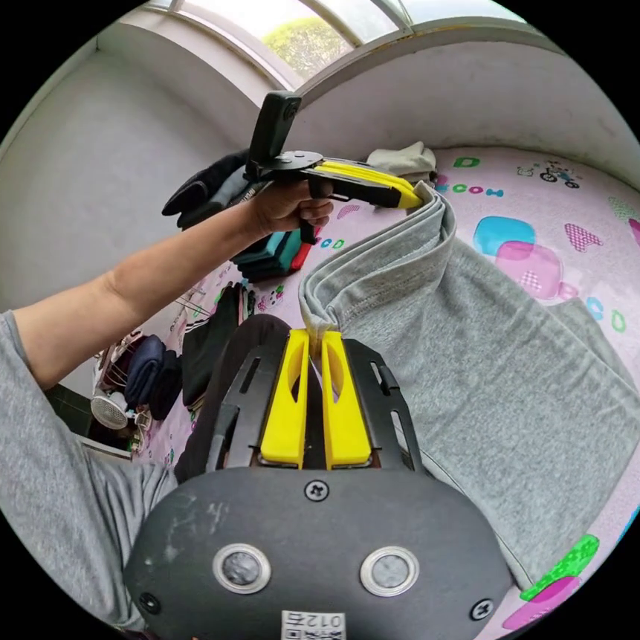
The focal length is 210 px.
1. is point x=207, y=343 more distant from the lens than point x=278, y=423
Reply YES or NO.
YES
2. is point x=476, y=414 more distant from the lens than point x=252, y=398
Reply YES or NO.
YES
3. is point x=231, y=419 more distant from the lens than point x=198, y=322
Reply YES or NO.
NO
4. Taking depth into account, what's the distance between point x=198, y=322 and point x=231, y=419? Reply in plain English.
I get 95.4 cm.
5. In this picture, how far from the camera is point x=150, y=212? Reply in plain English.
111.8 cm or so.
6. Report the point-to-point distance between point x=252, y=398 and point x=278, y=423. Reply in plain English.
I'd say 1.5 cm.
